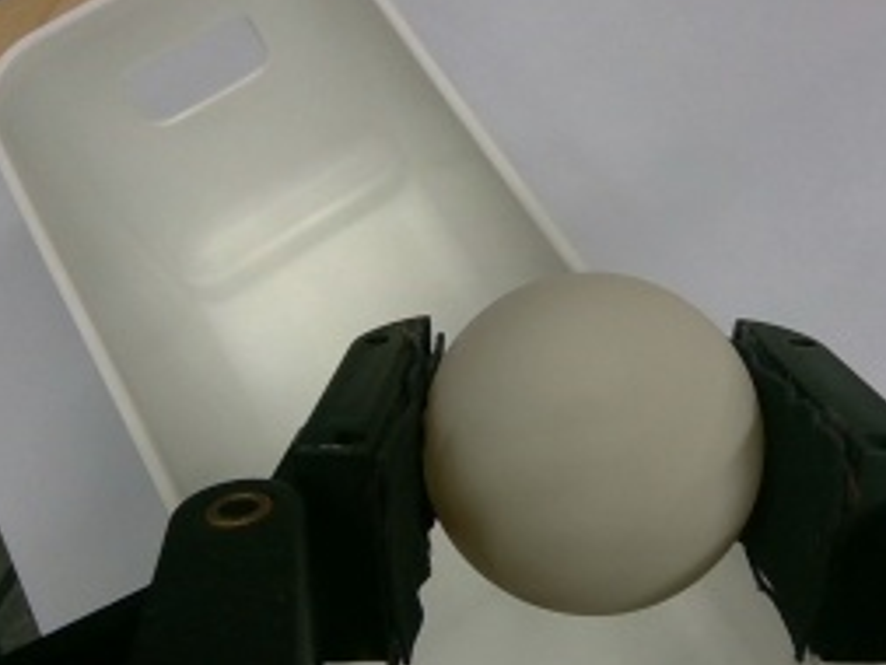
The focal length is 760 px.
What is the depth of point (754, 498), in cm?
9.0
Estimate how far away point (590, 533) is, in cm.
8.2
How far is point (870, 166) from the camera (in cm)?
26.0
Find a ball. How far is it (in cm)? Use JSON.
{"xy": [590, 418], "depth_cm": 8.4}
